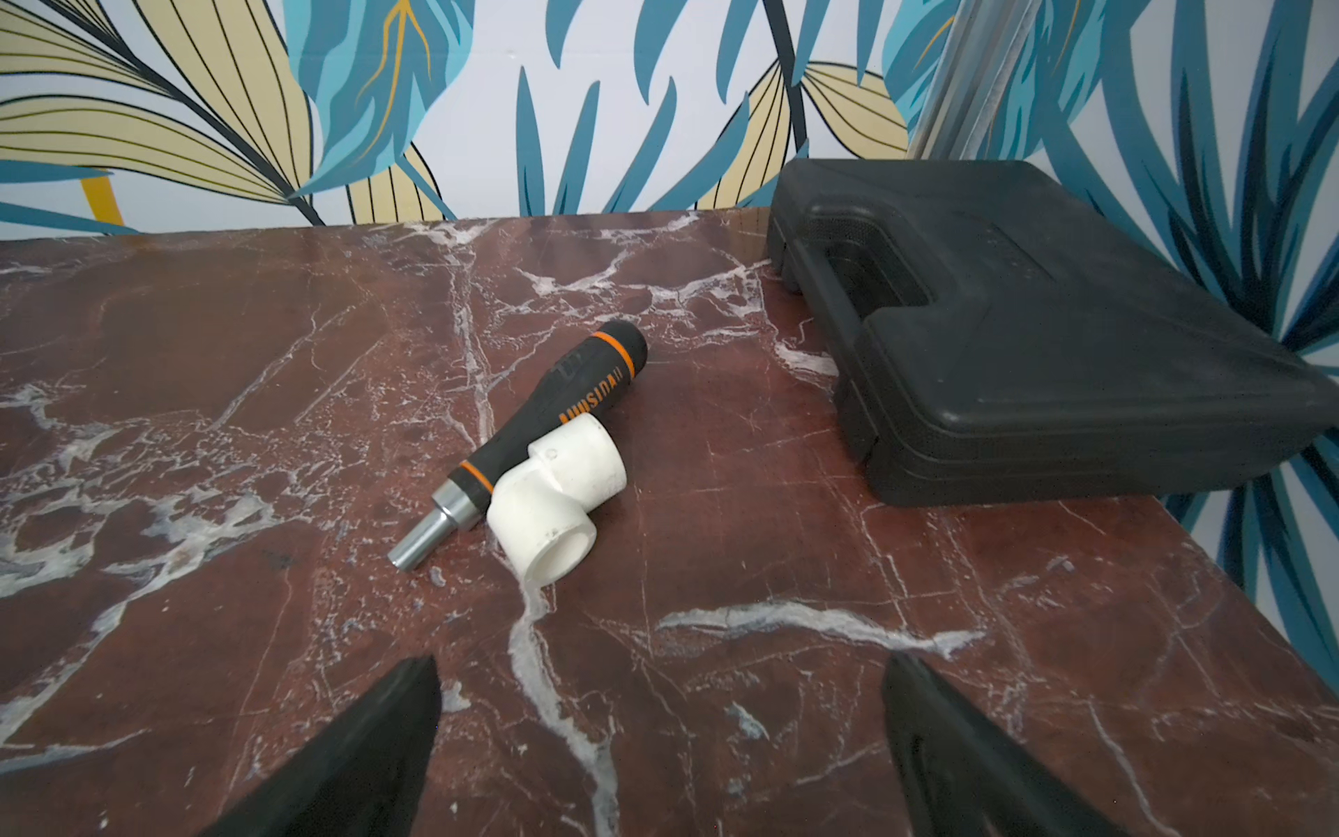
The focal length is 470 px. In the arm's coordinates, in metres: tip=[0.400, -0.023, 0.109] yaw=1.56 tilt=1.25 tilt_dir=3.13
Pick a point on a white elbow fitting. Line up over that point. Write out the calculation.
White elbow fitting: at (569, 475)
Going straight down, the gripper lands at: (652, 775)
Offset right in the picture ~ -0.036 m
Offset up in the picture ~ 0.090 m
Picture right, in the arm's axes = (cos(yaw), sin(yaw)) = (cos(1.56), sin(1.56)) = (0.011, 1.000)
Picture up, in the arm's axes = (-sin(yaw), cos(yaw)) = (-1.000, 0.011)
Move = offset right * picture right + offset up * picture up = -0.036 * (0.011, 1.000) + 0.090 * (-1.000, 0.011) = (-0.090, -0.035) m
New position = tip + move = (0.400, -0.023) + (-0.090, -0.035) = (0.310, -0.058) m
Length of the move = sqrt((-0.090)**2 + (-0.035)**2) = 0.097 m
Lined up already (within 0.02 m)? 0.097 >= 0.02, so no
